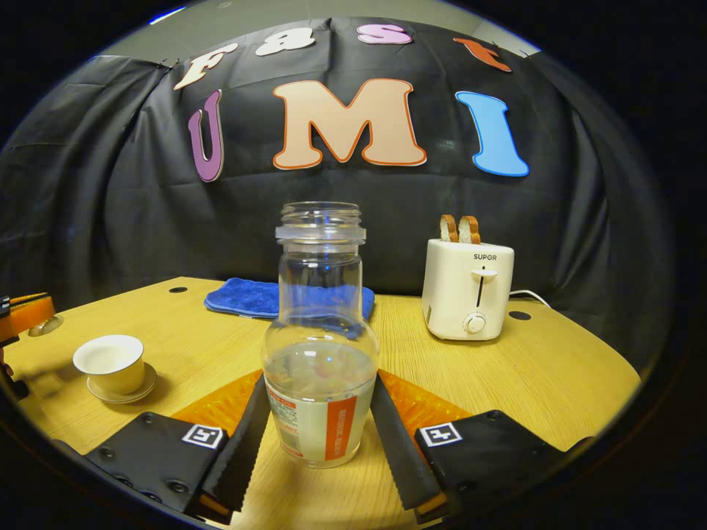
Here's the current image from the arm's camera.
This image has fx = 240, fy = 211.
- Taking pixel [148, 372] as the reference, how far behind it is pixel [219, 209] in depth? Round it.
- 16 inches.
- For the log: distance between pixel [311, 377] and pixel [401, 422]? Round it.
- 2 inches.
- Which object has the greater depth, pixel [311, 377] or pixel [383, 322]?
- Pixel [383, 322].
- Range to pixel [401, 422]? Round it.
- 3 inches.
- In terms of depth, which comes first from the camera: pixel [297, 414] or pixel [387, 182]?
- Pixel [297, 414].
